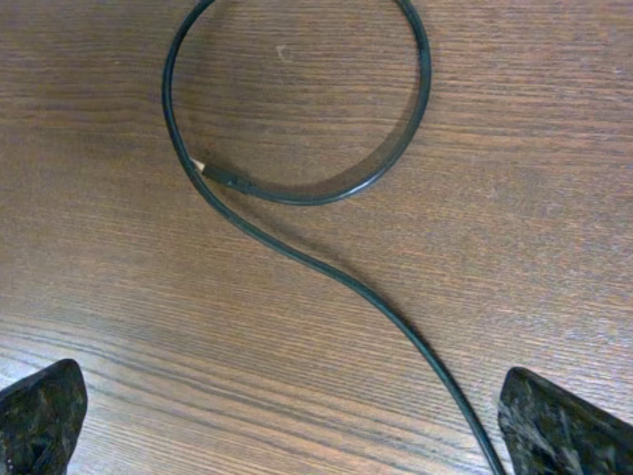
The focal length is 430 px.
Question: Find the depth of the spot at (139, 222). Reply in plain English.
Answer: The camera is 0.264 m from the spot at (139, 222).

Question: How far away does the spot at (19, 281) sit from the point where this was shot? Reply in plain English.
Answer: It's about 0.281 m away.

Question: how far is the spot at (140, 306) from the spot at (19, 281) in real life
Reply in plain English.
Answer: That's roughly 0.097 m.

Question: Is the spot at (609, 32) nearer to the point the photo was taken from than the spot at (140, 306)?
Answer: Yes

Question: Give me the depth of the spot at (437, 71). Reply in plain English.
Answer: Estimated at 0.231 m.

Question: Looking at this photo, what's the depth of the spot at (425, 188)? Reply in plain English.
Answer: It's about 0.229 m away.

Question: Tell me the distance from the camera to the spot at (500, 165). Reply in plain English.
Answer: Looks like 0.222 m.

